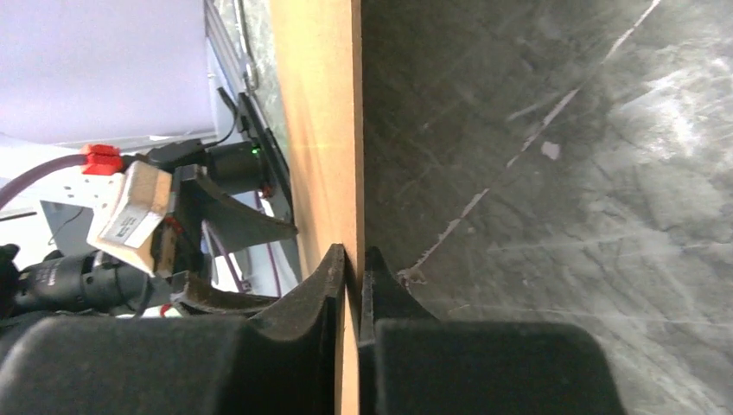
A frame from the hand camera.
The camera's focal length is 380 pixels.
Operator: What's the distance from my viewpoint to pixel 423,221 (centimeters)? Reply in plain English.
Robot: The depth at pixel 423,221 is 22.1 centimetres.
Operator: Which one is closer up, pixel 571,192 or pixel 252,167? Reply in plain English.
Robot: The nearer to the camera, of pixel 571,192 and pixel 252,167, is pixel 571,192.
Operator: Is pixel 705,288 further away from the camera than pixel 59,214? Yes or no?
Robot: no
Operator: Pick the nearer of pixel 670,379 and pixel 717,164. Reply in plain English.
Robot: Comparing pixel 670,379 with pixel 717,164, the nearer to the camera is pixel 717,164.
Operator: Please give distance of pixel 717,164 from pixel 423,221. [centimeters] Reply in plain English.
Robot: Going straight from pixel 717,164 to pixel 423,221 covers 13.8 centimetres.
